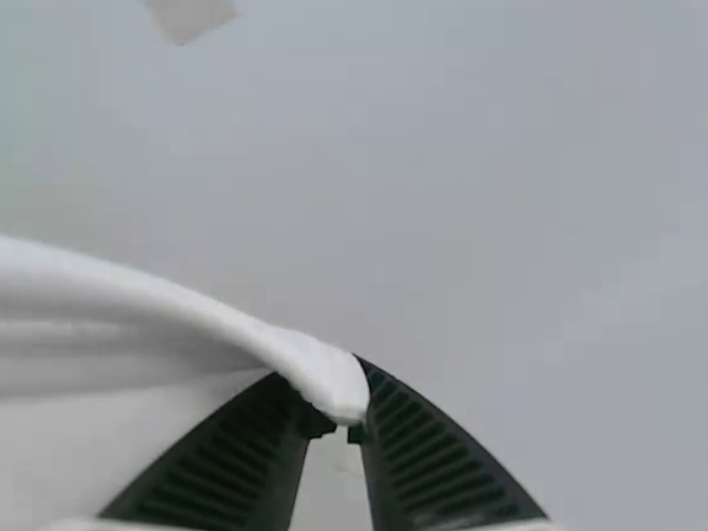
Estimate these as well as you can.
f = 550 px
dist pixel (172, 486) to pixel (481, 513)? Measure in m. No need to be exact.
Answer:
0.05 m
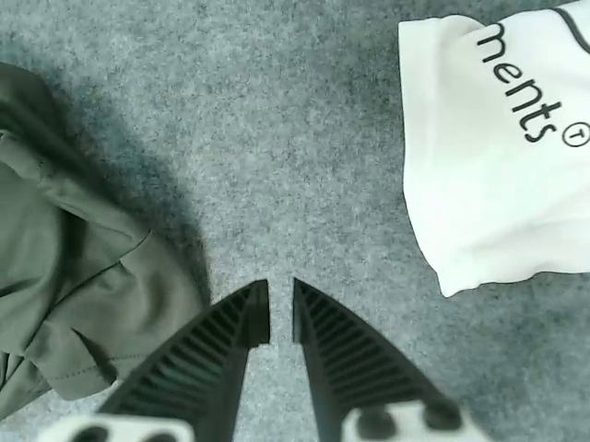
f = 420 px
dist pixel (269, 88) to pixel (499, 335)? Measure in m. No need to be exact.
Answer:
0.19 m
